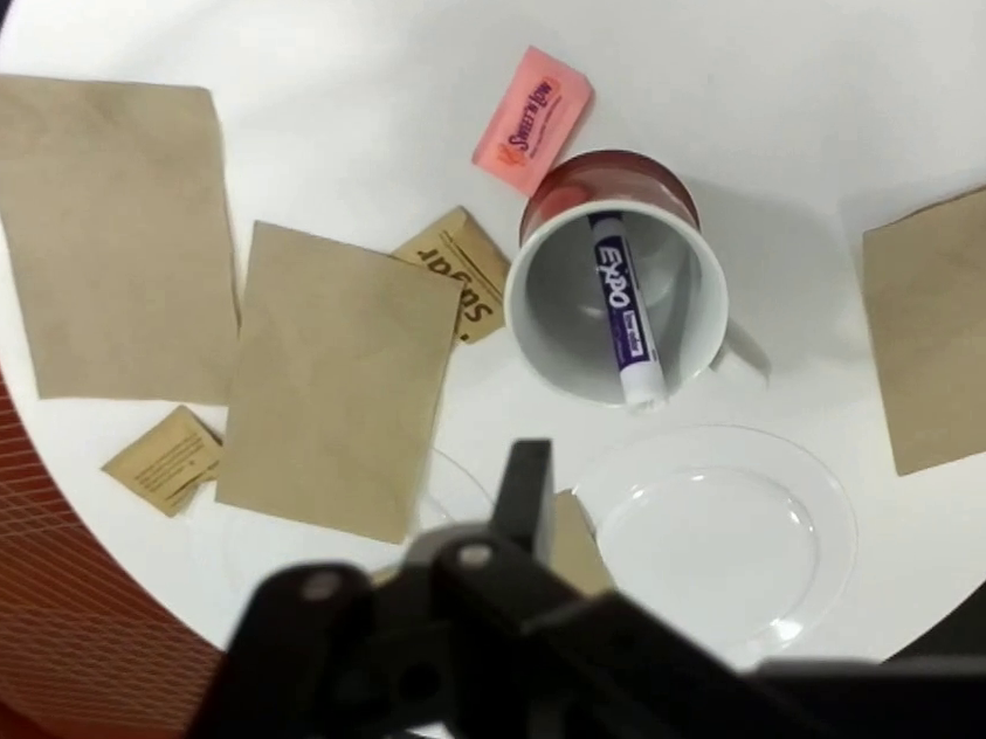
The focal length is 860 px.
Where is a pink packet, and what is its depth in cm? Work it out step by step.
Pixel: (531, 122)
Opposite edges: (499, 179), (565, 65)
Size in pixels = sqrt((565 - 499)^2 + (179 - 65)^2) = 132 px
True size ≈ 6.1 cm
Depth = focal length * true size / size in pixels = 860 * 6.1 / 132 = 39.7 cm
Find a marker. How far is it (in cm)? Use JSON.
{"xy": [619, 291], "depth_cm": 37.3}
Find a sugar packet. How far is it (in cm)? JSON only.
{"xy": [462, 275], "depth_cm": 43.4}
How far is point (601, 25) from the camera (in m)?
0.384
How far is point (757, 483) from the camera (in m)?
0.502
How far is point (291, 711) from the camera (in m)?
0.086
